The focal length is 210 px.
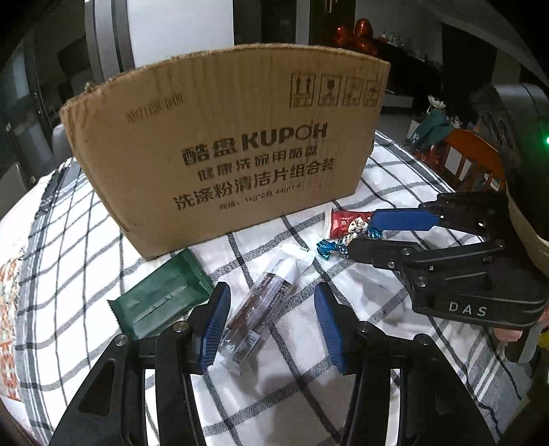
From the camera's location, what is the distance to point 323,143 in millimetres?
151

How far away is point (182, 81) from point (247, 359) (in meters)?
0.175

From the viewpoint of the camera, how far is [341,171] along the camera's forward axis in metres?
0.184

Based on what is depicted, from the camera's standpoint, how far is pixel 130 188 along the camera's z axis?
11.2cm

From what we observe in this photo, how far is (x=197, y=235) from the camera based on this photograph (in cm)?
17.6

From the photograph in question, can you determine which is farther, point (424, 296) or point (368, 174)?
point (368, 174)

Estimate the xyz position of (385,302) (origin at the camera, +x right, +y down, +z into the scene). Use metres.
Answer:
(0.095, 0.058, 0.153)

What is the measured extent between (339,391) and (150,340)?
0.126 metres

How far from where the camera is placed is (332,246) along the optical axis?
6.56 inches

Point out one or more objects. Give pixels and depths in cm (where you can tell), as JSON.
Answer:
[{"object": "candy", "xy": [329, 248], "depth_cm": 16.7}, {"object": "green packet", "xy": [161, 295], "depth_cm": 14.4}, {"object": "checked tablecloth", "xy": [308, 342], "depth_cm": 13.6}, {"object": "dark clear-wrapped snack stick", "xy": [256, 308]}, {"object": "orange chair", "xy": [469, 154]}, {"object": "cardboard box", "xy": [223, 144], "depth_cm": 12.0}]

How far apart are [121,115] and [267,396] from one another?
192 millimetres

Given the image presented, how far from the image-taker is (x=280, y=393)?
0.113 metres

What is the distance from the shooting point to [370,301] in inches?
6.06

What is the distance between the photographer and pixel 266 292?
145 mm

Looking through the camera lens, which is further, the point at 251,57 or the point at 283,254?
the point at 283,254

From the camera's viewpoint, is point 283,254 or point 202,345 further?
point 283,254

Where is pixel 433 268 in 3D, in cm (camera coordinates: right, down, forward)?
(8.5, 1.9, 8.6)

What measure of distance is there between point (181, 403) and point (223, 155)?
131mm
